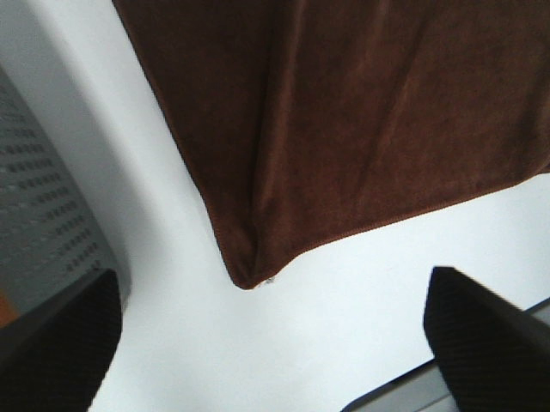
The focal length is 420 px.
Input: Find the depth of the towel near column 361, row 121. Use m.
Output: 0.335 meters
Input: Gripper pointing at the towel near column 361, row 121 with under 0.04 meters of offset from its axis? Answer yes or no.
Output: no
